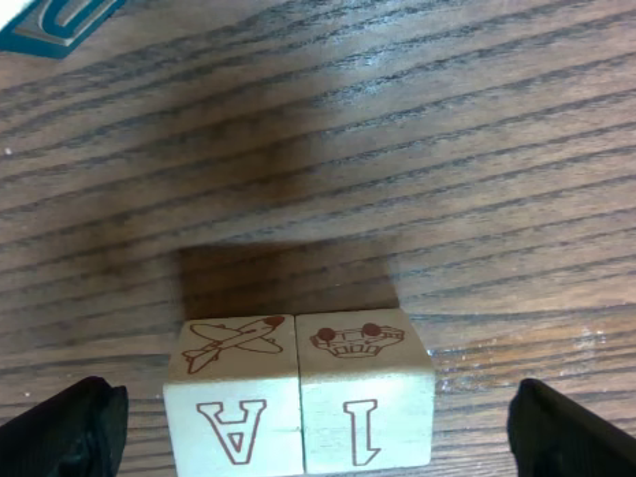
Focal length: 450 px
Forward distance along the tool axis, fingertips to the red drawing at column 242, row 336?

About 2.1 centimeters along the axis.

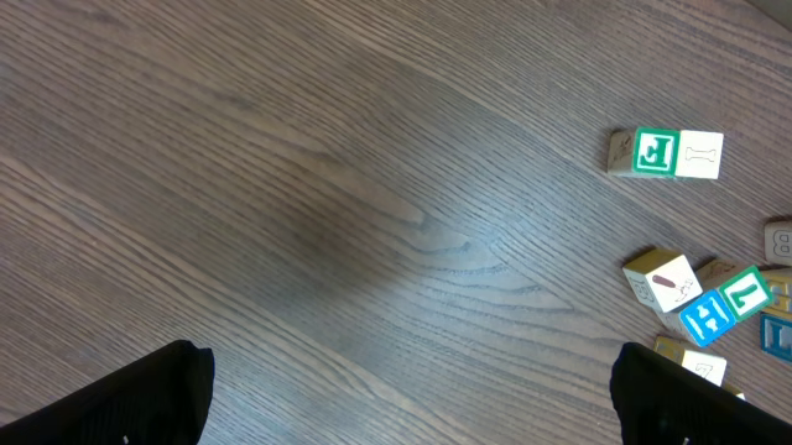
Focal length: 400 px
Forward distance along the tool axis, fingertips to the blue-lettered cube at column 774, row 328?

About 15.6 centimeters along the axis.

